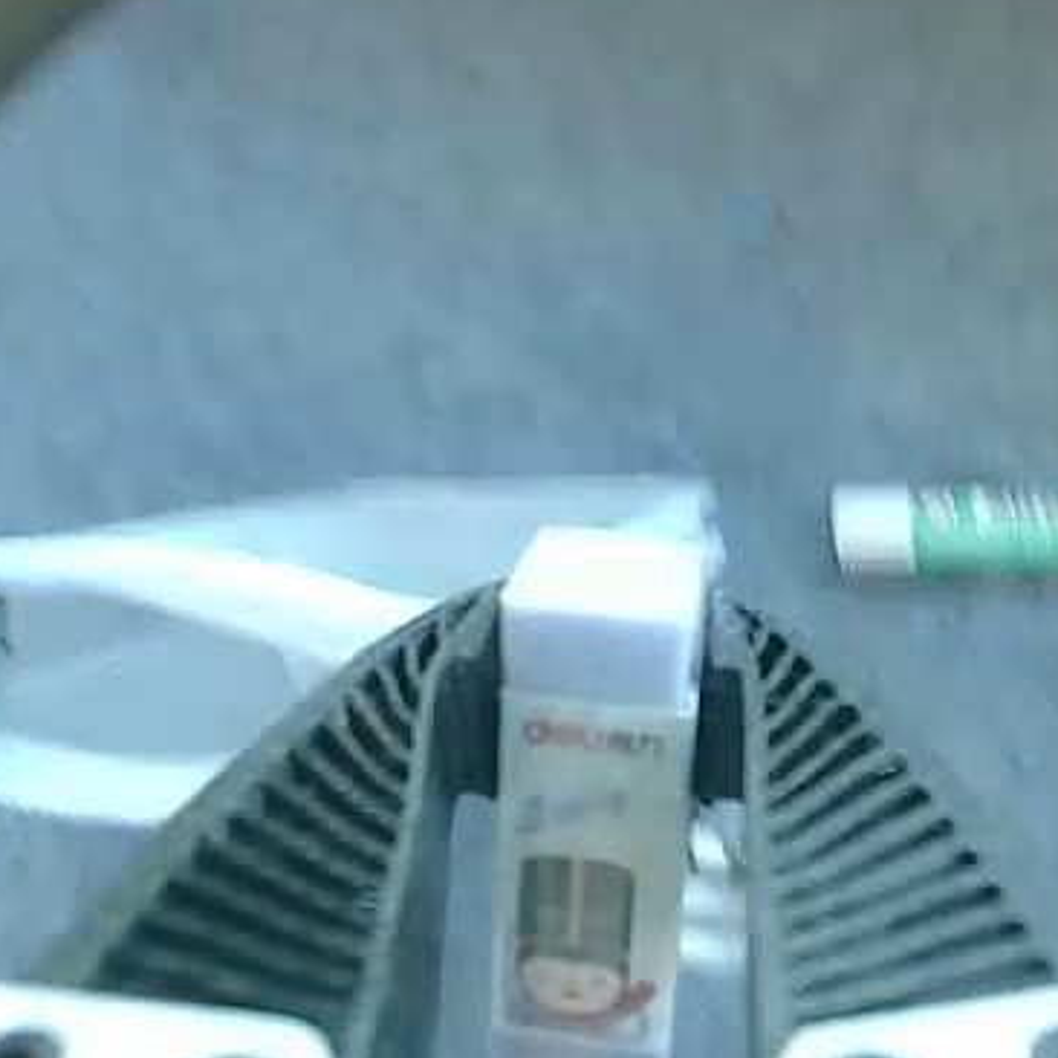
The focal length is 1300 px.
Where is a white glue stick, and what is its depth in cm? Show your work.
Pixel: (984, 530)
Endpoints: (985, 487), (985, 576)
Size in pixels = 576 - 487 = 89 px
True size ≈ 2.6 cm
Distance = focal length * true size / size in pixels = 1300 * 2.6 / 89 = 38.0 cm
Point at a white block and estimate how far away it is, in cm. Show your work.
Pixel: (588, 842)
Endpoints: (498, 799), (689, 804)
Size in pixels = sqrt((689 - 498)^2 + (804 - 799)^2) = 191 px
True size ≈ 1.8 cm
Distance = focal length * true size / size in pixels = 1300 * 1.8 / 191 = 12.3 cm
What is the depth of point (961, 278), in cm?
41.9
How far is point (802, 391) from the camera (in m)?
0.413
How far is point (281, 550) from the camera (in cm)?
42.8
